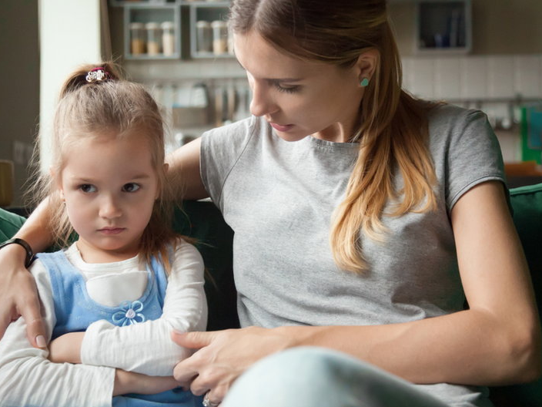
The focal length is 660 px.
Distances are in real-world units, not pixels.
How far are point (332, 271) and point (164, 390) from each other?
1.03ft

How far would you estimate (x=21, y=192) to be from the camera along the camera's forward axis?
3.10 m

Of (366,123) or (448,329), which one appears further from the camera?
(366,123)

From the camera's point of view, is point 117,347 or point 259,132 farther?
point 259,132

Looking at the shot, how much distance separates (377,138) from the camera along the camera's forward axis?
112 centimetres

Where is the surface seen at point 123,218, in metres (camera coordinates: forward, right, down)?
(1.04, -0.23, 0.02)

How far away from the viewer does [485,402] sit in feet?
3.18

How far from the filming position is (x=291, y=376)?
54 centimetres

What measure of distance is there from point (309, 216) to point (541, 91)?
16.1 feet

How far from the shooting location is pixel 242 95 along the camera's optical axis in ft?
18.0

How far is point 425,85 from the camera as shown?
5429mm

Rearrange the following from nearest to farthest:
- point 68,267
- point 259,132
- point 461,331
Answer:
1. point 461,331
2. point 68,267
3. point 259,132

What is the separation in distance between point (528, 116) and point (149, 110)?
4.91 meters

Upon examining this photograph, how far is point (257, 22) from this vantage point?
1022 mm

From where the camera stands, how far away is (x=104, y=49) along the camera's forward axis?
5.07 meters

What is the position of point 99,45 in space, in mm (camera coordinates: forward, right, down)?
(4924, -1277, -1174)

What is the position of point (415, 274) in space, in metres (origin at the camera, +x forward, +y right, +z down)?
(1.03, 0.22, 0.11)

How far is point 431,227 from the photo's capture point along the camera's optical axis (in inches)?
40.4

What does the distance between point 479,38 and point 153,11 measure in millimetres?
2642

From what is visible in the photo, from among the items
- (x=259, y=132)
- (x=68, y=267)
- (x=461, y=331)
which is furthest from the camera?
(x=259, y=132)

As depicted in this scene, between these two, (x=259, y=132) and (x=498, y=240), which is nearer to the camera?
(x=498, y=240)

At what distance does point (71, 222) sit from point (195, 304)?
9.3 inches

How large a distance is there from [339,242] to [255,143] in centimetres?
30
